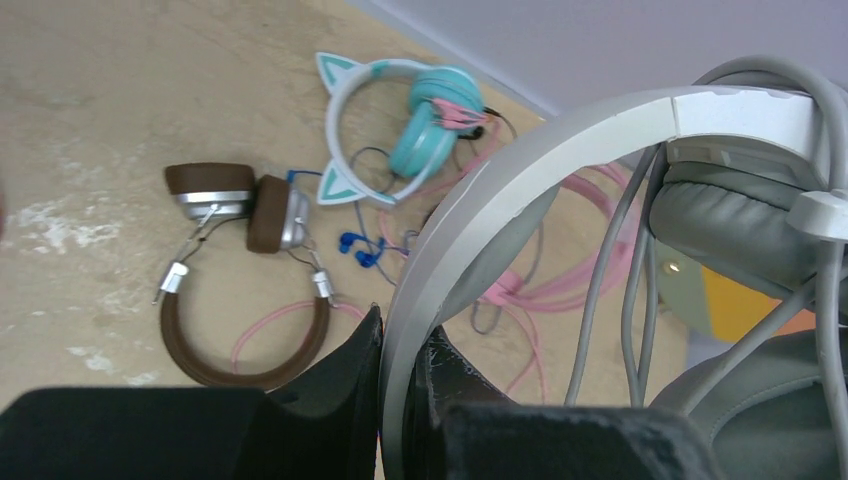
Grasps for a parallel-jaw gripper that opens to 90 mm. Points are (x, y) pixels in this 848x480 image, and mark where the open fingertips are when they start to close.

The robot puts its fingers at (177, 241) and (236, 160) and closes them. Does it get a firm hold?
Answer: Yes

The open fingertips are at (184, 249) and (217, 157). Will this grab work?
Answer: Yes

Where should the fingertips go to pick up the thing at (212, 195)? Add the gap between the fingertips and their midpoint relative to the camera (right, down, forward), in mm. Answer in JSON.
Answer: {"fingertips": [[213, 248], [256, 163]], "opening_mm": 88, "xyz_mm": [-178, -36, 392]}

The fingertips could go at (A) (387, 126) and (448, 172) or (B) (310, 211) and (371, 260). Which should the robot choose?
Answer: A

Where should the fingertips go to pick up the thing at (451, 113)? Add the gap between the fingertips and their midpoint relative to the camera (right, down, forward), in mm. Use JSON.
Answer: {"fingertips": [[396, 113], [444, 176]], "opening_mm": 86, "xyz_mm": [-11, -109, 477]}

